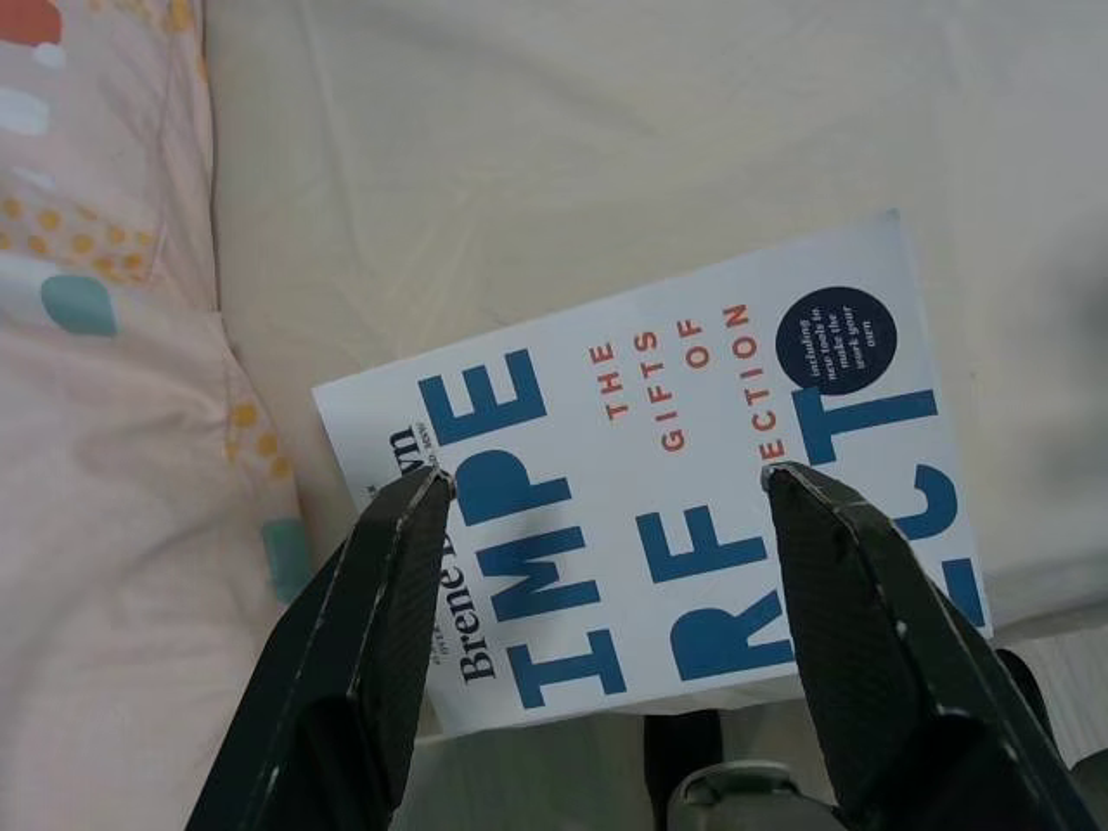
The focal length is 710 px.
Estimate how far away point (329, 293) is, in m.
0.331
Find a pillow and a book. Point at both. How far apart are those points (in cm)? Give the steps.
Pillow: at (156, 549), depth: about 24.3 cm
Book: at (606, 431), depth: about 24.4 cm
Offset across the image: about 16.2 cm
Depth offset = 24.4 - 24.3 = 0.1 cm
Total distance = sqrt(offset across the image^2 + depth offset^2) = sqrt(16.2^2 + 0.1^2) = 16.2 cm
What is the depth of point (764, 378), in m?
0.238
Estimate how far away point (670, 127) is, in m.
0.312
